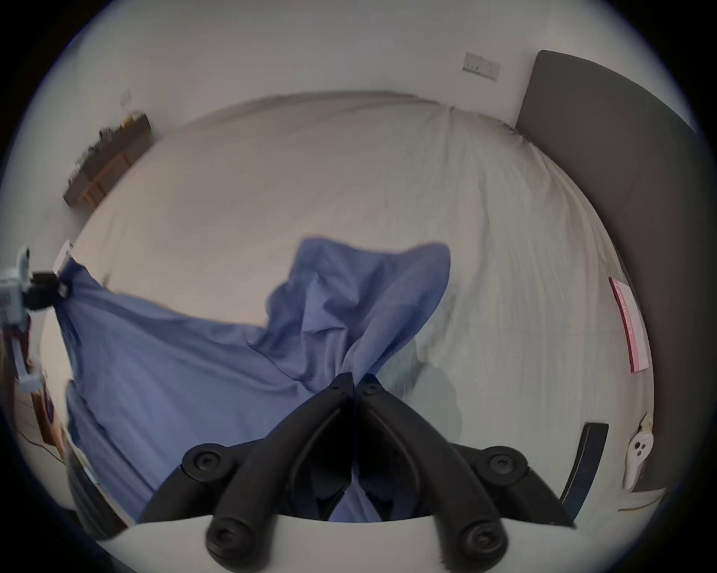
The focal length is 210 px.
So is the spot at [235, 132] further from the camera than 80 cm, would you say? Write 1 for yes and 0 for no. 0
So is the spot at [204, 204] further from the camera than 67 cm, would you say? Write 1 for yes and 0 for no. 0
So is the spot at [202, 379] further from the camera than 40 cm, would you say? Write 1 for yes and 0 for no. 0
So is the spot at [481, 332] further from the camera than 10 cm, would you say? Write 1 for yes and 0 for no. 1
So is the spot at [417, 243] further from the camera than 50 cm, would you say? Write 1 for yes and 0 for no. 0
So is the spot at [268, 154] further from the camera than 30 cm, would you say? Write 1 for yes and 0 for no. 1
